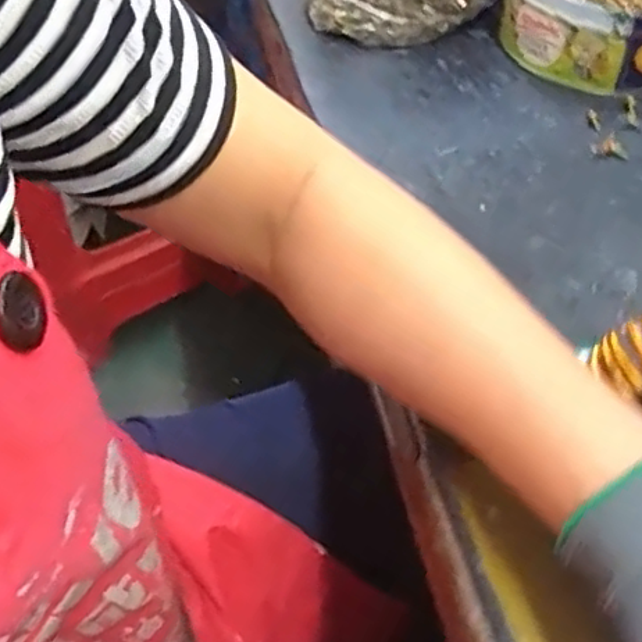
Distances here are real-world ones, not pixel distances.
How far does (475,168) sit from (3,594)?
1.125 ft

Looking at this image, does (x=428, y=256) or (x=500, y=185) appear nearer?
(x=428, y=256)

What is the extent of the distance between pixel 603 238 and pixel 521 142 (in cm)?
9.8

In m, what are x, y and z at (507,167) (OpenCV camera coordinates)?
(0.117, -0.096, 0.476)

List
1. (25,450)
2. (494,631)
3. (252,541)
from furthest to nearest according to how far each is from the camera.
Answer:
(252,541) > (494,631) > (25,450)

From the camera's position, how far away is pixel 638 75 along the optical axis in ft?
1.695

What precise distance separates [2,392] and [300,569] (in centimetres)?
31.6

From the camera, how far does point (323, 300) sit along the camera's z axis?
1.083 feet

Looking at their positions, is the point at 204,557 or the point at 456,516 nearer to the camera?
the point at 456,516

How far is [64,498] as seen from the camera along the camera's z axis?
0.267 m

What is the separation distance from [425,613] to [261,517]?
0.360m

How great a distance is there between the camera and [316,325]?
0.341 m

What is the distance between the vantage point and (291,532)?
515mm

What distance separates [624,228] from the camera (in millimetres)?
438

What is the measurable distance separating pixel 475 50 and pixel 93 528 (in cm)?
43.0

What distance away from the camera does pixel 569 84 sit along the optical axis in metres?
0.533

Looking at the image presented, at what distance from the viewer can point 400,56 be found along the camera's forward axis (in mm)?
579

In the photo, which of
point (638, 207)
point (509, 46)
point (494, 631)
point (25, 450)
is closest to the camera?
point (25, 450)

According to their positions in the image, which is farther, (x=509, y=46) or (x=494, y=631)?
(x=509, y=46)

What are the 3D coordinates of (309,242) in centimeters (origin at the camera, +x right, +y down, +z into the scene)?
(-0.4, -3.3, 32.6)

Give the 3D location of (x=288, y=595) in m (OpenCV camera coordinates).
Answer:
(-0.018, 0.171, 0.513)

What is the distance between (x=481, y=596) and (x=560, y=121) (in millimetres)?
324

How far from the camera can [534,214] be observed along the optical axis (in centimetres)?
44.5
